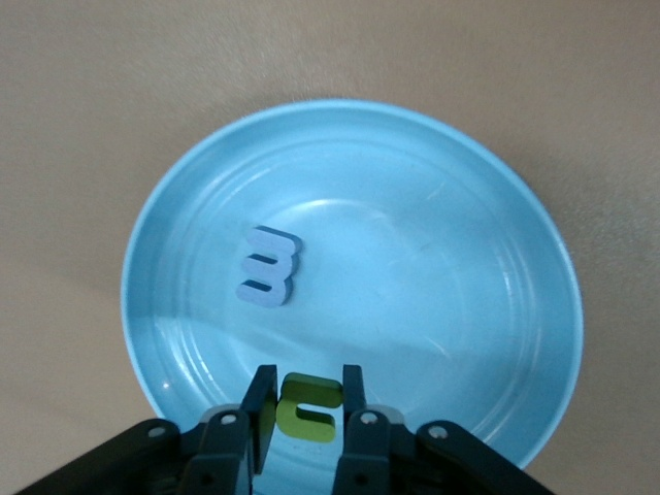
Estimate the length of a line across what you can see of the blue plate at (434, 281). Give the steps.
True span ≈ 18.7 cm
Opposite edges: (127, 249), (579, 298)
Span in the image = sqrt((579 - 127)^2 + (298 - 249)^2) = 455 px
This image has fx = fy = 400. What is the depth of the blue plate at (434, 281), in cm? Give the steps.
Depth = focal length * true span / span in the image = 400 * 18.7 / 455 = 16.4 cm
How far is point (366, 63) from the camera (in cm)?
16.5
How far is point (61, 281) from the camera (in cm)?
21.8
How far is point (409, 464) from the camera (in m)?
0.107
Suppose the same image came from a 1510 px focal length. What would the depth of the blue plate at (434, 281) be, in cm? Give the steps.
Depth = focal length * true span / span in the image = 1510 * 18.7 / 455 = 62.1 cm
